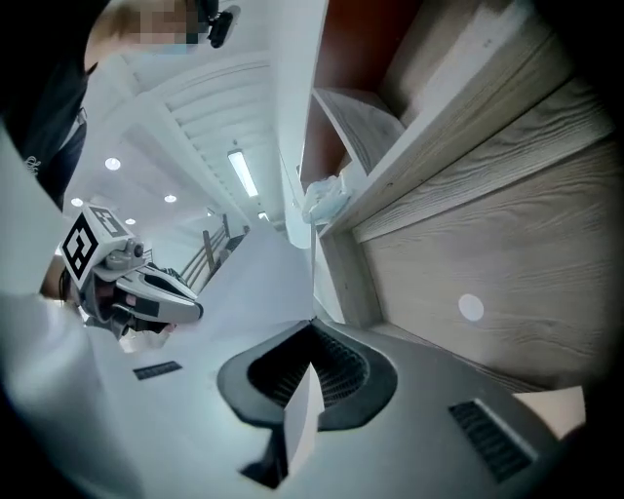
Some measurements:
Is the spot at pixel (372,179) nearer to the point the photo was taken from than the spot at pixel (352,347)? no
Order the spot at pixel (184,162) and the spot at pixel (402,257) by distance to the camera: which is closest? the spot at pixel (402,257)
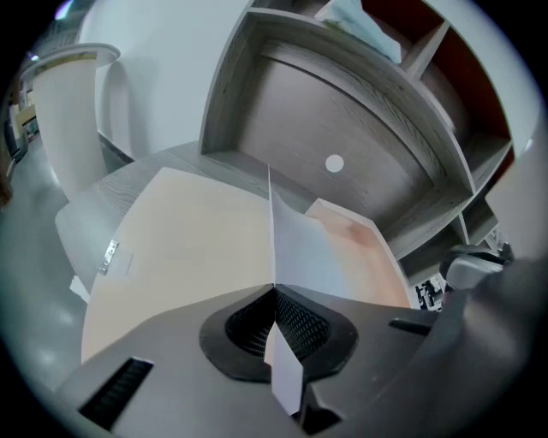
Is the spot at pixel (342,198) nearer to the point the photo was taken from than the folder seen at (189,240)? no
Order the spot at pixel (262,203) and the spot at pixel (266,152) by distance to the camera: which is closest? the spot at pixel (262,203)
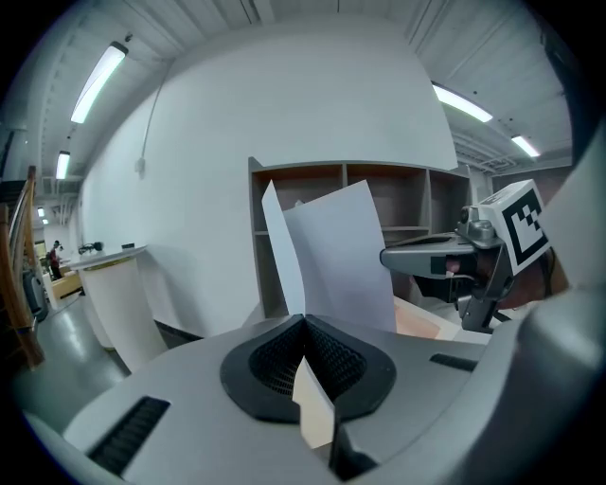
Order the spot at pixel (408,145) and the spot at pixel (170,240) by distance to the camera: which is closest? the spot at pixel (408,145)
